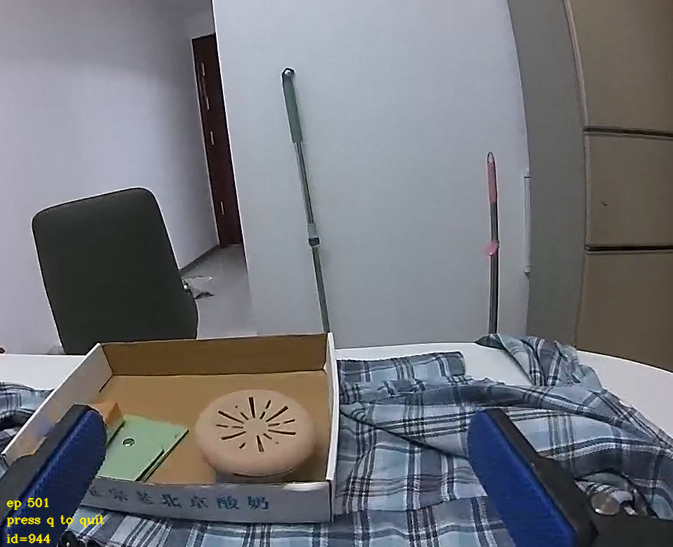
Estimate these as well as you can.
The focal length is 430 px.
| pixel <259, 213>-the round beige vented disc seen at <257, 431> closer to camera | the round beige vented disc seen at <257, 431> |
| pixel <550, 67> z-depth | 34.6 inches |
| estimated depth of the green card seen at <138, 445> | 11.6 inches |
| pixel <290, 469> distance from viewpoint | 9.6 inches |
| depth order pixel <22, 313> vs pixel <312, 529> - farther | pixel <22, 313> |
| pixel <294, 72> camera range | 49.2 inches |
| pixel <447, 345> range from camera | 18.1 inches |
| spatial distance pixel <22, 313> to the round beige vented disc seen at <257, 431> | 83.1 inches |
